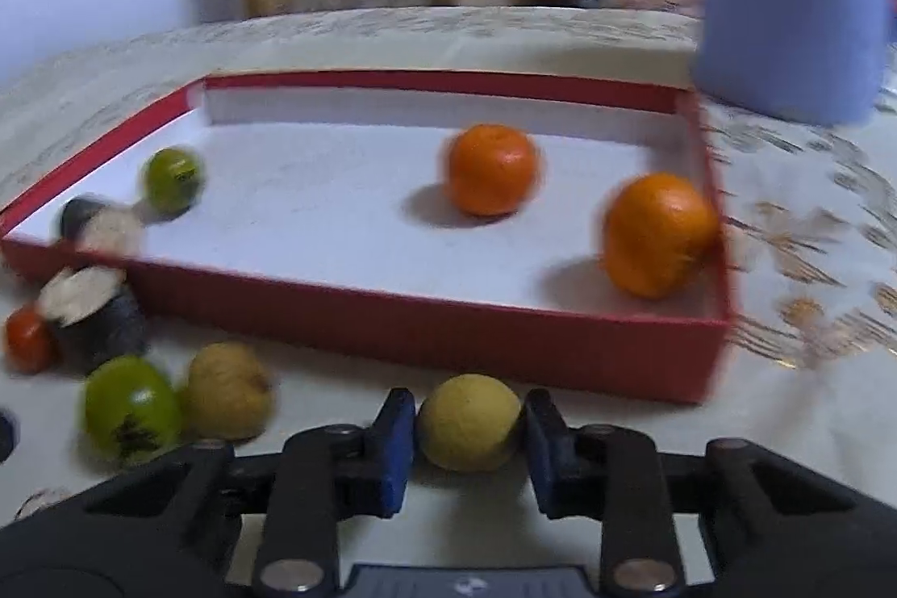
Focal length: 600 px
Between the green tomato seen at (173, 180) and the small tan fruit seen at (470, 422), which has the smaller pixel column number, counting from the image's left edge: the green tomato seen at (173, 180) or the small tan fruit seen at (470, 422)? the green tomato
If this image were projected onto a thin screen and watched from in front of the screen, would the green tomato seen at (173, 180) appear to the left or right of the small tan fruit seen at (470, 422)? left
